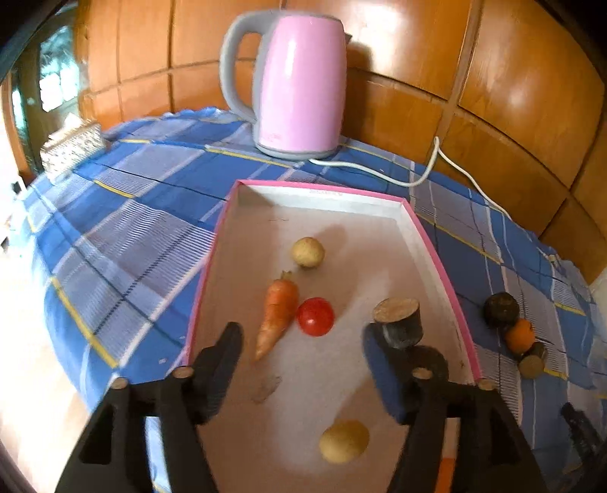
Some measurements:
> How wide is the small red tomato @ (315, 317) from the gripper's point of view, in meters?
0.025 m
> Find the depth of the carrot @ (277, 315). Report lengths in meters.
0.148 m
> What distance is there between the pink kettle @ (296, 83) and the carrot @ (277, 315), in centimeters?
29.3 cm
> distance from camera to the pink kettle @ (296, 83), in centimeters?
24.6 cm
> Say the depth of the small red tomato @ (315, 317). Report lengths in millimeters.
144 mm
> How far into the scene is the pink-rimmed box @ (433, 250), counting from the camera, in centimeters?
19.3 cm
